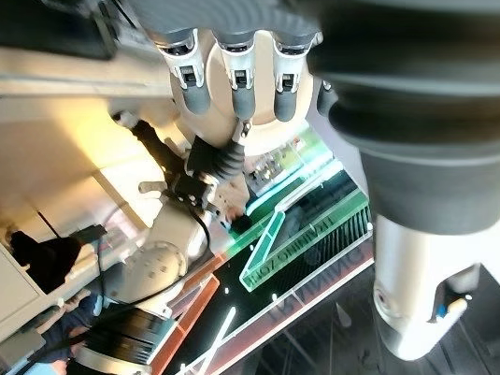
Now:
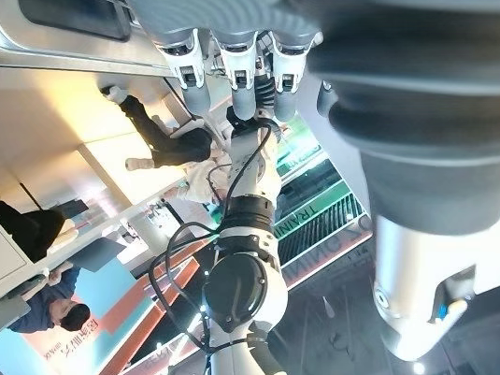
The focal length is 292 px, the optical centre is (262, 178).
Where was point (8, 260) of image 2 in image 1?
[21, 293]
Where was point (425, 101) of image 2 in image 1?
on the gripper
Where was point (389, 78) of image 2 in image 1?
on the gripper
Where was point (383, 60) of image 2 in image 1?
on the gripper
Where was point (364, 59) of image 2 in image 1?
on the gripper
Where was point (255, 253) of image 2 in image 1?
moved
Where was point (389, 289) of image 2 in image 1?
on the gripper
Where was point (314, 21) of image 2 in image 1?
on the gripper
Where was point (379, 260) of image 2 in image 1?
on the gripper
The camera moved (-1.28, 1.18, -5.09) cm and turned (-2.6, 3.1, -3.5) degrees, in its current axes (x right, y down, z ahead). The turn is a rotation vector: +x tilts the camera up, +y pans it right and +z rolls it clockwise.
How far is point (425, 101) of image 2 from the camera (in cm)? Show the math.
Same point in image 1: it moves with the camera, so can't triangulate
Depth ≈ 6.6 cm
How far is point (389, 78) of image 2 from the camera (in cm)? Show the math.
Same point in image 1: it moves with the camera, so can't triangulate
Depth ≈ 6.1 cm
